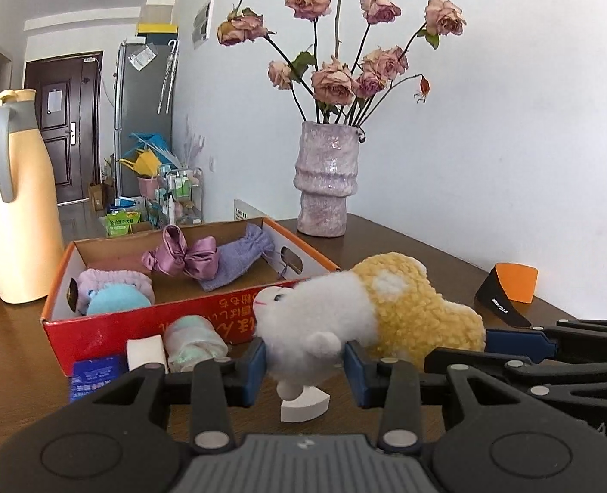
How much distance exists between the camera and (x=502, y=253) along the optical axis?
1.829 ft

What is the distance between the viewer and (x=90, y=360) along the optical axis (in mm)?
240

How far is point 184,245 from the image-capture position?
0.429 m

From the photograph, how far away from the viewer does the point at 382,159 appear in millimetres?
786

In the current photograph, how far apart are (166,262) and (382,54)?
1.577 ft

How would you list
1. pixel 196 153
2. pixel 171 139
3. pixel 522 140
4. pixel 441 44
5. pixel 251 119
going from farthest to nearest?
pixel 171 139 > pixel 196 153 > pixel 251 119 > pixel 441 44 > pixel 522 140

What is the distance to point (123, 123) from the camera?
7.976ft

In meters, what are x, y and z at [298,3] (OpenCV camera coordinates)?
(-0.008, -0.380, 0.395)

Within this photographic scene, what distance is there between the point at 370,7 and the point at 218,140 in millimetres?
1497

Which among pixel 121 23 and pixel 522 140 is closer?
pixel 522 140

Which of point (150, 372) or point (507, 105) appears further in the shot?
point (507, 105)

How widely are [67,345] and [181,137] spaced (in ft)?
8.258

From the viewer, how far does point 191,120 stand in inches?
85.00

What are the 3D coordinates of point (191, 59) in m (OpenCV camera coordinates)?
(-0.863, -1.461, 2.080)

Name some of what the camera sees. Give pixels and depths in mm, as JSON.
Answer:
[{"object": "box", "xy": [109, 335], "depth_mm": 248}, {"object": "plush toy", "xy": [370, 310], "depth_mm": 167}]

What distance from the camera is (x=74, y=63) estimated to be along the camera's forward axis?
2966 millimetres

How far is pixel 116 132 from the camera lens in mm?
2415

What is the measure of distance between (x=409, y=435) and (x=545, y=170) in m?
0.603
